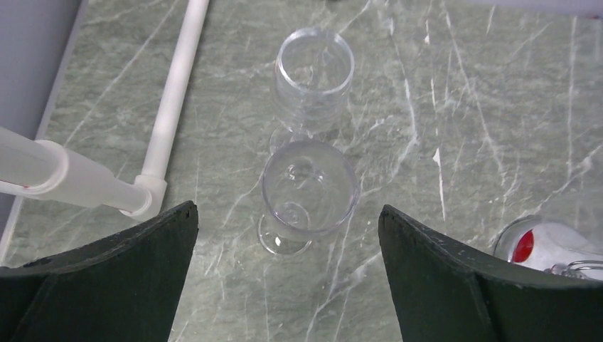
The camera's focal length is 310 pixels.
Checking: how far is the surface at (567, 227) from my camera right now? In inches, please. 15.4 inches
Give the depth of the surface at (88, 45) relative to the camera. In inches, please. 16.1 inches
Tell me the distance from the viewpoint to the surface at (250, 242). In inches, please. 14.1 inches
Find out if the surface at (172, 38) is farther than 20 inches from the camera no
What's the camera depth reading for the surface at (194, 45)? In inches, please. 16.0 inches
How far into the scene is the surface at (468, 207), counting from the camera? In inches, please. 15.9 inches
